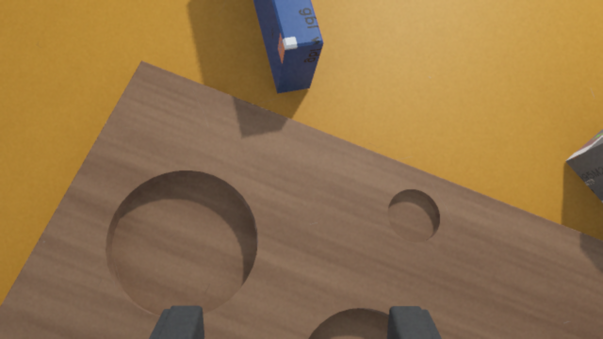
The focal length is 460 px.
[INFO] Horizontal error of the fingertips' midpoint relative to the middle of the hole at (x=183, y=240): 0.044 m
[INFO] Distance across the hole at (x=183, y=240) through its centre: 0.050 m
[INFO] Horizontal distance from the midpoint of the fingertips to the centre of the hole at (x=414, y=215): 0.060 m
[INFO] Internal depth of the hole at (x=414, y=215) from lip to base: 0.004 m
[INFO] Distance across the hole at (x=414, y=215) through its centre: 0.020 m
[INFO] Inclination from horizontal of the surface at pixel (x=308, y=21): 0 degrees
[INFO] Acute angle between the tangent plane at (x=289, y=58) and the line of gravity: 0 degrees
